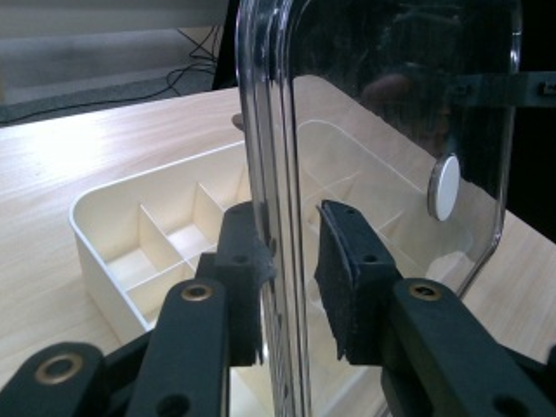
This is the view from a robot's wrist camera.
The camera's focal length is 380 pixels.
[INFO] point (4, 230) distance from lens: 0.289 m
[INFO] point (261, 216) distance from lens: 0.085 m
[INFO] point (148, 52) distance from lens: 1.893 m
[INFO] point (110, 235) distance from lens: 0.285 m
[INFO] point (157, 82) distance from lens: 1.823 m
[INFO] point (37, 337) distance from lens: 0.243 m
